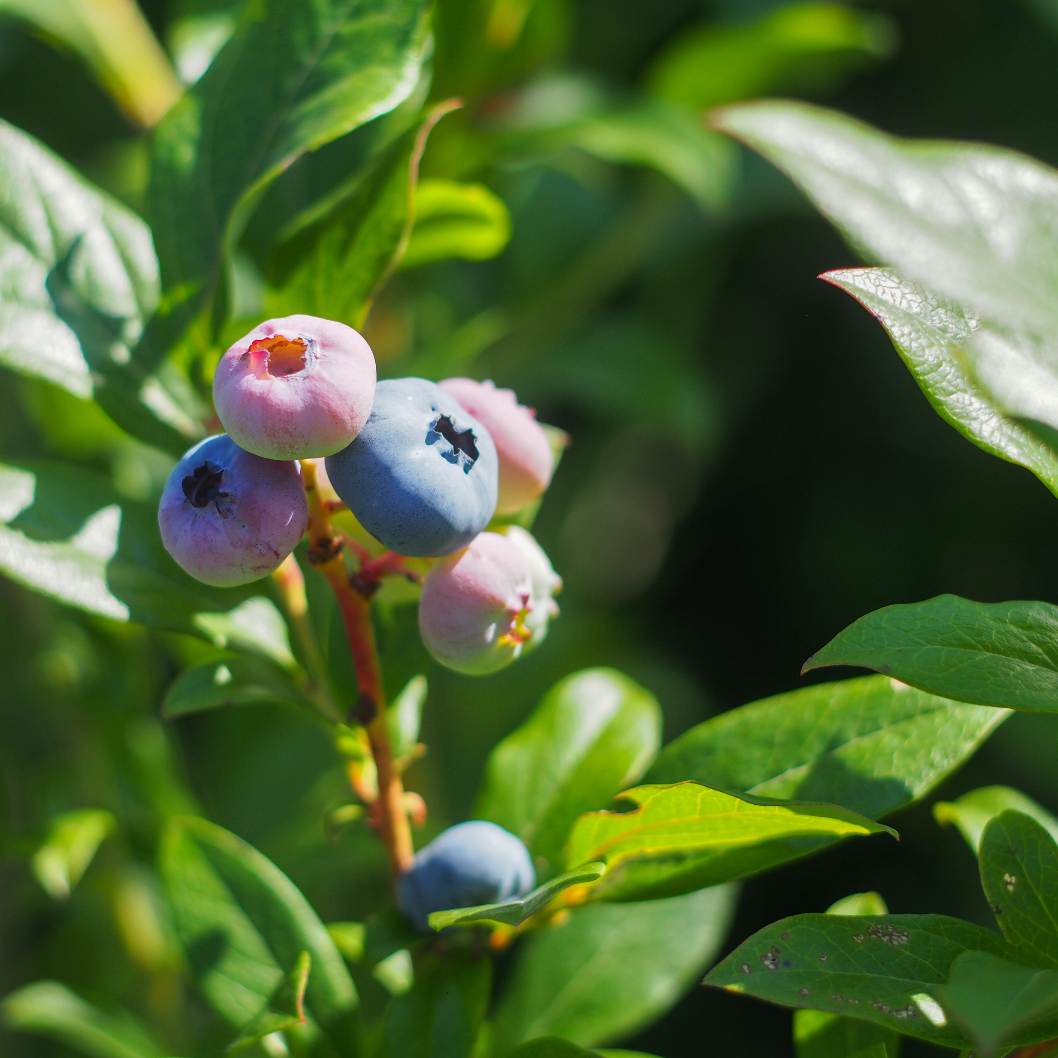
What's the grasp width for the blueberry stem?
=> 0.002 m
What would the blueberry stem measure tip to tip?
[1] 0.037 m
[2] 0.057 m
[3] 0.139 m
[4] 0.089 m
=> 1
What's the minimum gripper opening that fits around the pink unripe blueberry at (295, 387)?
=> 0.012 m
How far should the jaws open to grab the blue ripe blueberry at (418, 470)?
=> 0.014 m
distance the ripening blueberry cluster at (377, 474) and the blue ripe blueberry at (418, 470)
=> 0.003 m
